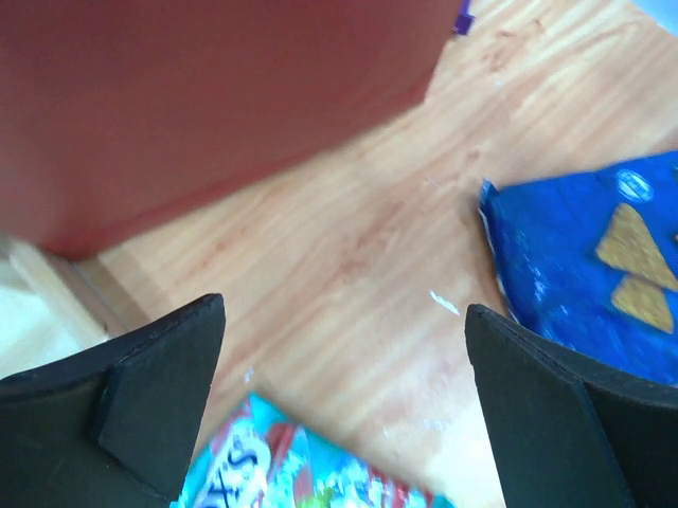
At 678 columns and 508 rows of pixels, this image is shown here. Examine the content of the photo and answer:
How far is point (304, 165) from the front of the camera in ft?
1.14

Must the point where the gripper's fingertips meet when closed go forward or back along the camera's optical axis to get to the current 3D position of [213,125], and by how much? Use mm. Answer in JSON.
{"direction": "forward", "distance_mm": 74}

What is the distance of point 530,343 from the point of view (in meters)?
0.10

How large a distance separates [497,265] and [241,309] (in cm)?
19.6

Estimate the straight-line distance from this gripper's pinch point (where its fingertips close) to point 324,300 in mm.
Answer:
168

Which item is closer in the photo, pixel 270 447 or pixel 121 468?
pixel 121 468

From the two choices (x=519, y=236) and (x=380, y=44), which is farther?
(x=519, y=236)

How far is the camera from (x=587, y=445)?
0.07m

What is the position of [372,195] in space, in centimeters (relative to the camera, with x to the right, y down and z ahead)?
(2.2, -5.2, 34.3)

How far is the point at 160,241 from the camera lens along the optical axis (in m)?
0.32

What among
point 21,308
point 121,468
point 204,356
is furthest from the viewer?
point 21,308

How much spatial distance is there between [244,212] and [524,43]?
1.037ft

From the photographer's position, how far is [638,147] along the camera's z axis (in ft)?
1.23

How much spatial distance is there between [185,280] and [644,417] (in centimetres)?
30.2

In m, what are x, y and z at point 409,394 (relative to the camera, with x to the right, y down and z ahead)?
(0.047, 0.099, 0.301)

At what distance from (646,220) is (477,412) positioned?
0.21 metres

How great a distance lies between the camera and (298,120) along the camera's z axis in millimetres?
267

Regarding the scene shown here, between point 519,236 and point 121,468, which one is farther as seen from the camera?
point 519,236

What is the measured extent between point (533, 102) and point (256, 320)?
0.32 metres

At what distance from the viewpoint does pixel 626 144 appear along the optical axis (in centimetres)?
37.4

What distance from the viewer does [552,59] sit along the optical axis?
0.40 metres

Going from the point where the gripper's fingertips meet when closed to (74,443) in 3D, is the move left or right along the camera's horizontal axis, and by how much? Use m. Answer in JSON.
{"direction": "left", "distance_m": 0.045}

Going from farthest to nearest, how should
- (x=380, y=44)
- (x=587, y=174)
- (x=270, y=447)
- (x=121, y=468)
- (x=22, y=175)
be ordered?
(x=587, y=174) → (x=270, y=447) → (x=380, y=44) → (x=22, y=175) → (x=121, y=468)

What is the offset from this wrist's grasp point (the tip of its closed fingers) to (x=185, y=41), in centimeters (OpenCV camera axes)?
(-6.2, -10.4, 1.2)

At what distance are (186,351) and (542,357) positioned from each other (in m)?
0.09

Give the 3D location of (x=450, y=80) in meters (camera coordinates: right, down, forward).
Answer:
(0.097, -0.164, 0.381)

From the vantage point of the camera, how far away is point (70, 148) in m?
0.19
